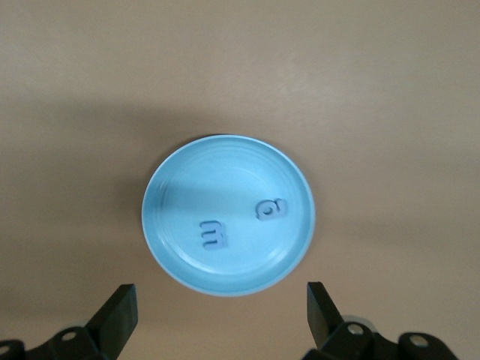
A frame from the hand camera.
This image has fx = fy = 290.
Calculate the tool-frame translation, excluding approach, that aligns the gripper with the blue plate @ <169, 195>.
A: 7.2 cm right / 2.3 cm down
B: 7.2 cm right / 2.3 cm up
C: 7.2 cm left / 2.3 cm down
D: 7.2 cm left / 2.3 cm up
D: 7.2 cm left / 2.3 cm up
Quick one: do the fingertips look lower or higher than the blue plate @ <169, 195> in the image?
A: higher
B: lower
B: lower
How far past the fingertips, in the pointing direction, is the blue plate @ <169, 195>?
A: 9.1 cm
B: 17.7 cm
B: 17.7 cm
